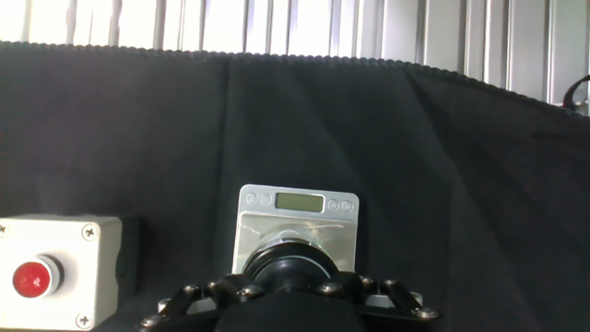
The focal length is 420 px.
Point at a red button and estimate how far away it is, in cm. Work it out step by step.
Pixel: (31, 279)
Edge pixels: (18, 292), (44, 266)
Apparent size = sqrt((44 - 18)^2 + (292 - 266)^2) = 37 px
True size ≈ 2.4 cm
Depth = focal length * true size / apparent size = 420 * 2.4 / 37 = 27.2 cm
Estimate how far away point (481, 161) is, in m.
0.38
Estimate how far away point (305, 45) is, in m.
0.39
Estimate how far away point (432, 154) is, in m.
0.38
